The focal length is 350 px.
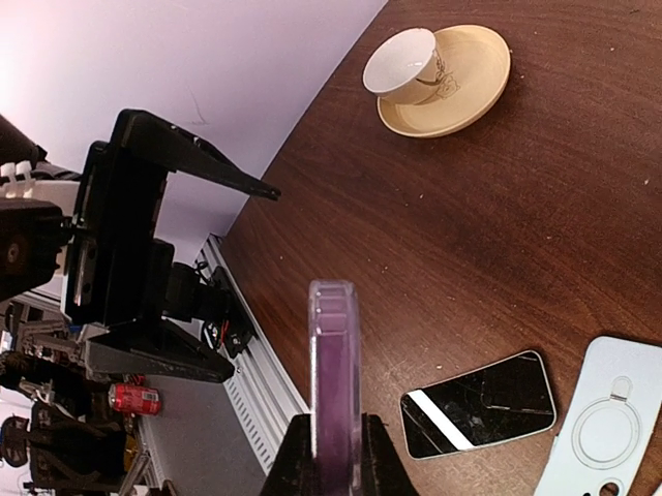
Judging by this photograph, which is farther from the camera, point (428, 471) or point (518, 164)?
point (518, 164)

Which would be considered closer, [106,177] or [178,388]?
[106,177]

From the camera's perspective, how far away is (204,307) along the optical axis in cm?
54.6

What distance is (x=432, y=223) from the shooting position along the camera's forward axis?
0.38m

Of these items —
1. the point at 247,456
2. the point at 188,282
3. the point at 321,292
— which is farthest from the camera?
the point at 188,282

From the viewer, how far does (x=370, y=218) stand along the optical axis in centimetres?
44.5

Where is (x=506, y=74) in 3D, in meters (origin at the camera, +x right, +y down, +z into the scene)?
(0.195, -0.195, 0.336)

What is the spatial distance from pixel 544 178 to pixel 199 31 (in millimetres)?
613

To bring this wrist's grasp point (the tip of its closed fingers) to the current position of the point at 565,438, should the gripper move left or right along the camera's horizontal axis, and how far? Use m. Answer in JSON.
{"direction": "right", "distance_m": 0.178}

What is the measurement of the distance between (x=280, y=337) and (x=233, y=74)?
0.49 m

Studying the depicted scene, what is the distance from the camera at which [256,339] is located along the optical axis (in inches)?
20.40

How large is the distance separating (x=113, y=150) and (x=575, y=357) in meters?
0.35

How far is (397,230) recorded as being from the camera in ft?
1.34

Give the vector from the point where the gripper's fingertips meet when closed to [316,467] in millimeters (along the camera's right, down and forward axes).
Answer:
(-6, -6, -26)

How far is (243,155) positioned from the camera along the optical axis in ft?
2.29

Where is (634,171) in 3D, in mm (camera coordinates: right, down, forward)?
(275, -69, 237)

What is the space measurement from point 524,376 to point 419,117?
337 mm

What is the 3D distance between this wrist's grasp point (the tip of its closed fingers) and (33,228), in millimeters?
136

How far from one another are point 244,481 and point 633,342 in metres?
0.51

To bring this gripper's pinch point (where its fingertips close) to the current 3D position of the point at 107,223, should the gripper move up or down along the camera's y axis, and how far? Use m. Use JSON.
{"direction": "up", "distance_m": 0.065}

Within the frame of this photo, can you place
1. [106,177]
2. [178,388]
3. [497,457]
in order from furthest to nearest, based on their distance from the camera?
1. [178,388]
2. [497,457]
3. [106,177]

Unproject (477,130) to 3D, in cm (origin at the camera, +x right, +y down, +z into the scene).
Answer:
(16.6, -13.5, 37.5)

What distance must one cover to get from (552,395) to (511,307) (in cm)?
8.9

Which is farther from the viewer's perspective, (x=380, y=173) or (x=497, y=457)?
(x=380, y=173)

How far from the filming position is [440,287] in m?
0.35

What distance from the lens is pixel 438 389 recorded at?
30.5cm

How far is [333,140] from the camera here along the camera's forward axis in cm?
56.0
